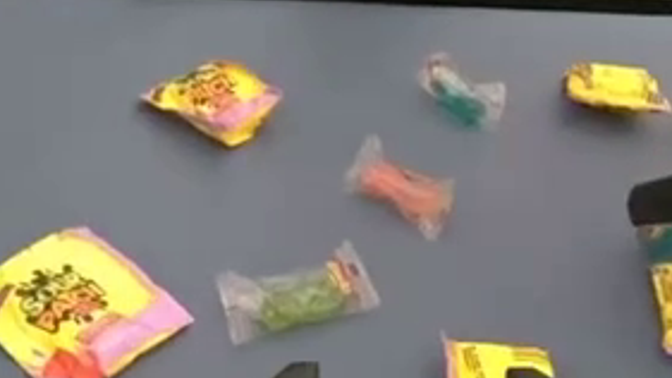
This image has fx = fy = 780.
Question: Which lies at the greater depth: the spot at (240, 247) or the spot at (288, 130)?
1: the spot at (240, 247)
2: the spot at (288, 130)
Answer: 2

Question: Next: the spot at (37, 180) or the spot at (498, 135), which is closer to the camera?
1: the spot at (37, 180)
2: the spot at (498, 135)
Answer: 1

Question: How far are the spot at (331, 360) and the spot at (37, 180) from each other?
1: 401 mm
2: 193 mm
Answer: 2

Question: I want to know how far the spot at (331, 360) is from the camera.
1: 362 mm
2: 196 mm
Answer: 1

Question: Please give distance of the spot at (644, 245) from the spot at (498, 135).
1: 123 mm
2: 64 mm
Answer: 1

